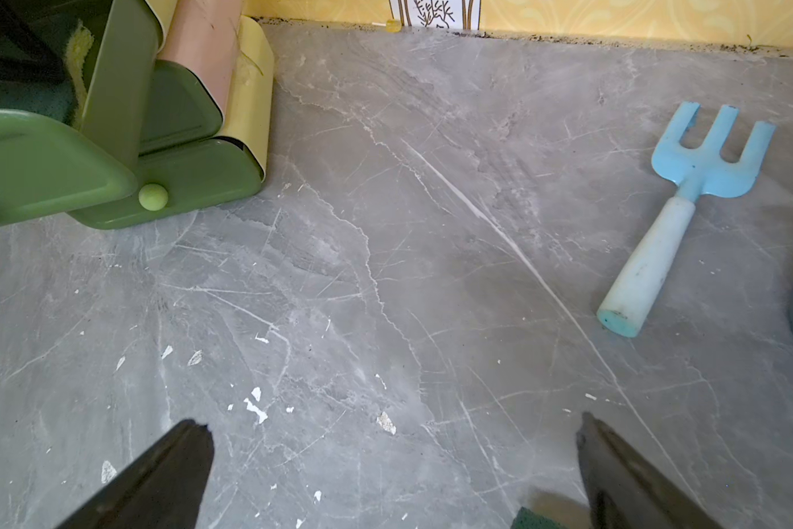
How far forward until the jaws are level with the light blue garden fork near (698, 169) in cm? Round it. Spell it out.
Twenty-one centimetres.

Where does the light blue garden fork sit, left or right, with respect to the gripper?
Right.

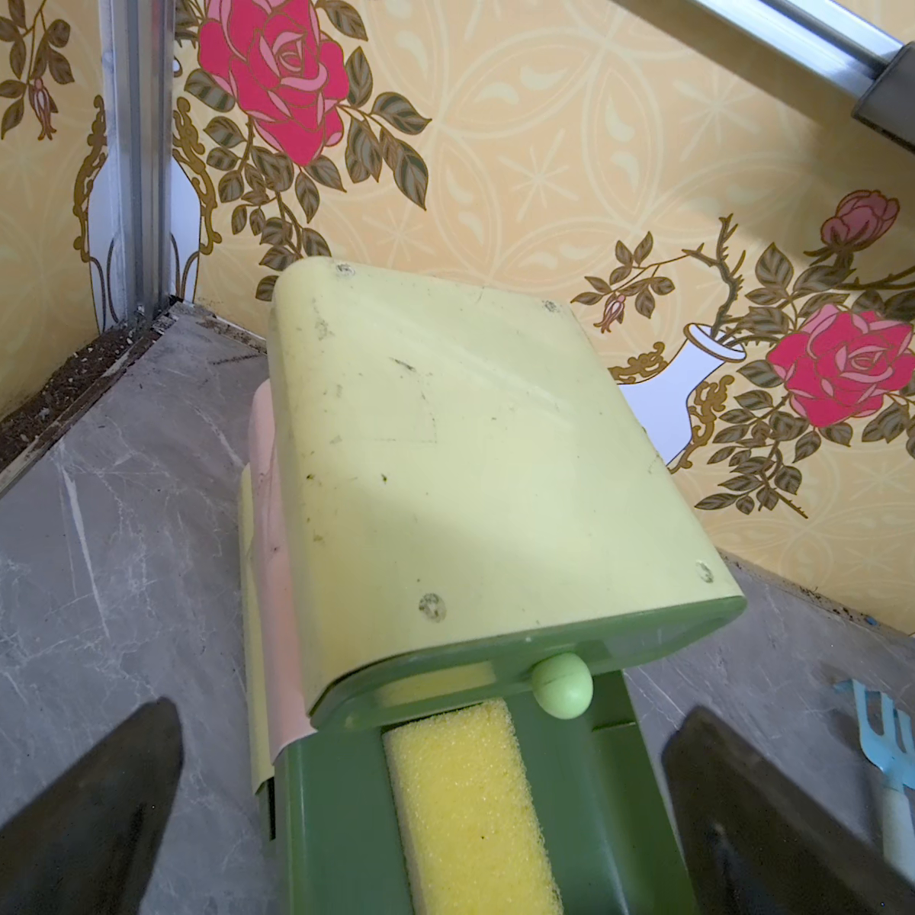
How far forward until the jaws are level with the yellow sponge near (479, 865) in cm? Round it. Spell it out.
Seven centimetres.

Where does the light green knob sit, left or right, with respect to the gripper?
Right.

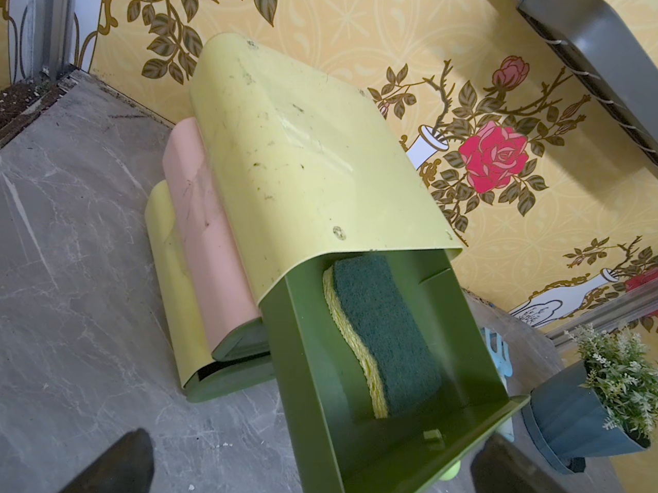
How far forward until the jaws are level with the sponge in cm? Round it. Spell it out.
Fifteen centimetres.

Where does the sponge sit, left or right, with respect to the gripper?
Right.

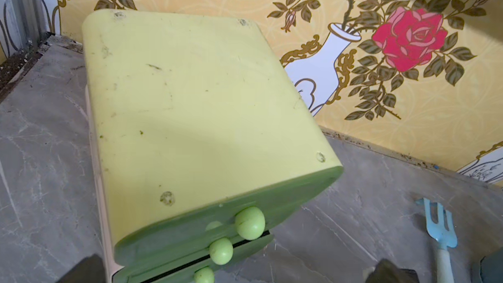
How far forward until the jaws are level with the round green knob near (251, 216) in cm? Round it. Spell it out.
Nine centimetres.

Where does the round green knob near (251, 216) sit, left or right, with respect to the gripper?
Right.

